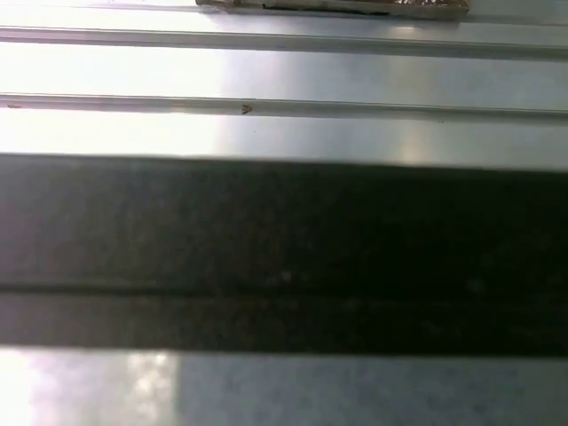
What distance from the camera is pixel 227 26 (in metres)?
0.20

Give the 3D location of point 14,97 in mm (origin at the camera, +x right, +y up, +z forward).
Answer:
(-151, 68, 197)

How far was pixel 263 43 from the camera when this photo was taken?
0.20m

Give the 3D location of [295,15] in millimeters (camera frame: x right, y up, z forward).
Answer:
(8, 119, 206)

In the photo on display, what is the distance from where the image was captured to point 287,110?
0.21 meters

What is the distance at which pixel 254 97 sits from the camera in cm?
20.2

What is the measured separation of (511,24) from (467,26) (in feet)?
0.09

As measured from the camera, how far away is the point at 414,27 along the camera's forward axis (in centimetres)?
20.6

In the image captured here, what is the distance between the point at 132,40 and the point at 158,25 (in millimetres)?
17

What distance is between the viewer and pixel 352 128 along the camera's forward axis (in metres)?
0.20

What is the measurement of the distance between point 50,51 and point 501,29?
0.870 feet

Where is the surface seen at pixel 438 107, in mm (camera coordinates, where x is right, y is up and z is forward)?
(90, 63, 202)

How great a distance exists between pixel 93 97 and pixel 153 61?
0.129ft

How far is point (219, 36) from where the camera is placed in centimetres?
20.5

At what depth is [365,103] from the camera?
20.1 centimetres

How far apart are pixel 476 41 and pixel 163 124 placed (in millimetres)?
189

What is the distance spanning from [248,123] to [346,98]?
5.8cm

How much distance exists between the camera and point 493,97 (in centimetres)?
20.3
